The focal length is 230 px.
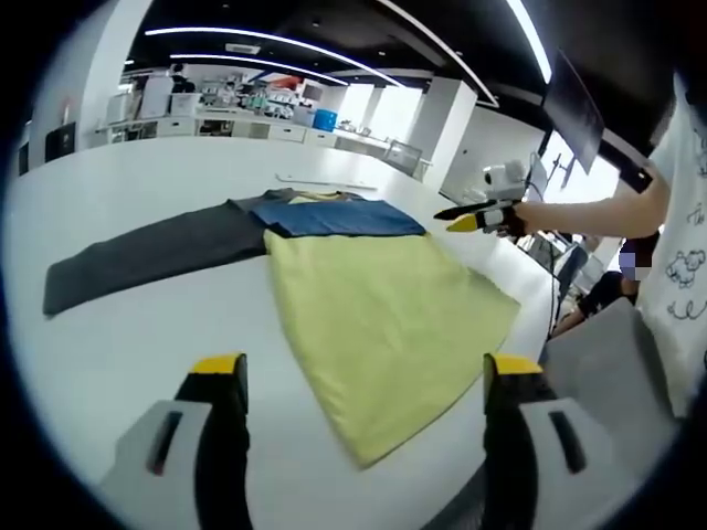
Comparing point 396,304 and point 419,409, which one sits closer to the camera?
point 419,409

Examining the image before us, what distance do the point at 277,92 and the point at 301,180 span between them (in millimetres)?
6148

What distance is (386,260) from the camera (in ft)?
1.08

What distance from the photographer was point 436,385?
6.96 inches

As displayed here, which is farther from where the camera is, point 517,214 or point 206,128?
point 206,128

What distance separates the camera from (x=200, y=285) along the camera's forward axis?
0.18m

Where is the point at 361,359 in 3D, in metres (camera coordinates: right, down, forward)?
(-0.001, 0.084, 0.181)

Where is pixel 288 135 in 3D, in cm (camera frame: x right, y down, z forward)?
(-77.5, -128.0, 209.5)

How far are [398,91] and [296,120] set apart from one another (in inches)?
161.24

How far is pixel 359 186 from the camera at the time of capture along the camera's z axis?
2.077 ft

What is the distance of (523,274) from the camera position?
0.51 metres

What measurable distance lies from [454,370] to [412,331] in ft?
0.20

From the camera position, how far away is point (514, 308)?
339mm

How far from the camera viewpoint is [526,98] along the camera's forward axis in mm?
2734

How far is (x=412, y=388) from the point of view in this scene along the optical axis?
16.9 cm

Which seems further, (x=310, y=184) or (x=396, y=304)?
(x=310, y=184)

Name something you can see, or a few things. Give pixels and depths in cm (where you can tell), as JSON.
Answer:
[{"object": "thin white strip", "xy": [327, 181], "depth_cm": 57.1}, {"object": "white table", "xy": [133, 353]}, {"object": "long dark grey sleeve", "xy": [155, 256]}, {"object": "shirt", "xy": [381, 320], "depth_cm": 22.7}, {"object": "blue band", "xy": [337, 218]}]

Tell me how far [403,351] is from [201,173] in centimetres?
51.3
